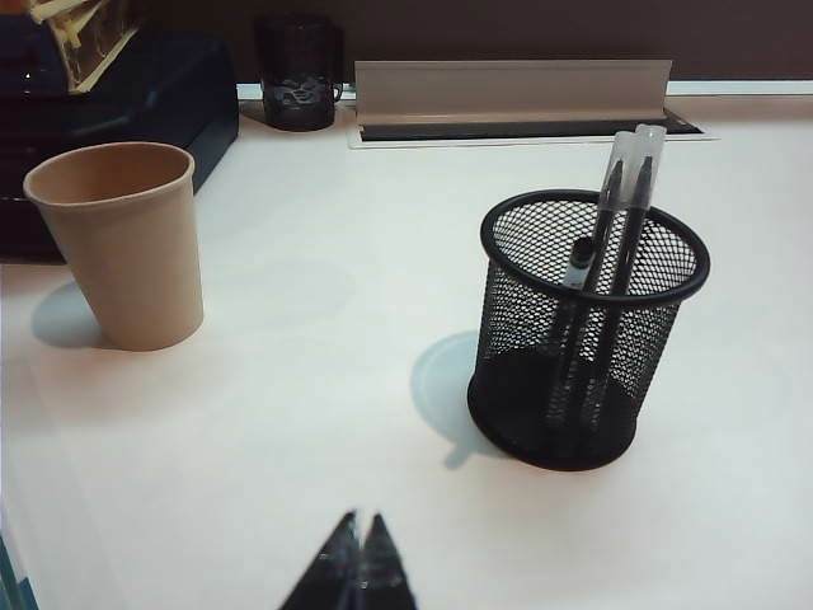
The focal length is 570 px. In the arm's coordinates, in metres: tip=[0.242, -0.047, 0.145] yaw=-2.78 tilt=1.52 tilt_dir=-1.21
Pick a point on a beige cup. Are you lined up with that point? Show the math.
Beige cup: pixel (121, 242)
Where the gripper would land if lowered straight down: below the image
Error right in the image: about -0.130 m
Error up in the image: about 0.184 m
Image right, in the arm's axes = (cos(yaw), sin(yaw)) = (cos(-2.78), sin(-2.78)) = (-0.935, -0.354)
Image up, in the arm's axes = (-sin(yaw), cos(yaw)) = (0.354, -0.935)
Move = error right * image right + error up * image up = -0.130 * (-0.935, -0.354) + 0.184 * (0.354, -0.935) = (0.187, -0.126) m
Target = tip + move = (0.242, -0.047) + (0.187, -0.126) = (0.429, -0.173) m
Distance to move = sqrt(0.187^2 + (-0.126)^2) = 0.225 m
Lined up (within 0.02 m)? 0.225 >= 0.02, so no
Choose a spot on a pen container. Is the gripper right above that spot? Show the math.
Pen container: pixel (587, 333)
Where the gripper would land if lowered straight down: below the image
Error right in the image: about 0.072 m
Error up in the image: about 0.118 m
Image right, in the arm's axes = (cos(yaw), sin(yaw)) = (cos(-2.78), sin(-2.78)) = (-0.935, -0.354)
Image up, in the arm's axes = (-sin(yaw), cos(yaw)) = (0.354, -0.935)
Move = error right * image right + error up * image up = 0.072 * (-0.935, -0.354) + 0.118 * (0.354, -0.935) = (-0.026, -0.136) m
Target = tip + move = (0.242, -0.047) + (-0.026, -0.136) = (0.216, -0.183) m
Distance to move = sqrt((-0.026)^2 + (-0.136)^2) = 0.138 m
Lined up (within 0.02 m)? 0.138 >= 0.02, so no
